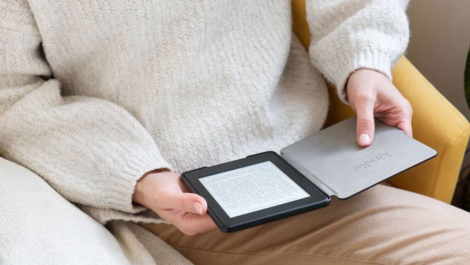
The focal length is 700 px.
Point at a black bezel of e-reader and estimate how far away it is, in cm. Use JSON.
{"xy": [261, 213], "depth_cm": 74.3}
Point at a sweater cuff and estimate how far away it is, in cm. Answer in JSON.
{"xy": [354, 64], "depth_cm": 91.8}
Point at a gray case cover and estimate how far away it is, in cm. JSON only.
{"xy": [352, 158], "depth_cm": 82.8}
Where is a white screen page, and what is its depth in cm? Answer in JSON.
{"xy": [252, 188], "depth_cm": 78.8}
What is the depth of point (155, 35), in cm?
89.5
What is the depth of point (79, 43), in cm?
87.9
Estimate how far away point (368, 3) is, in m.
0.956
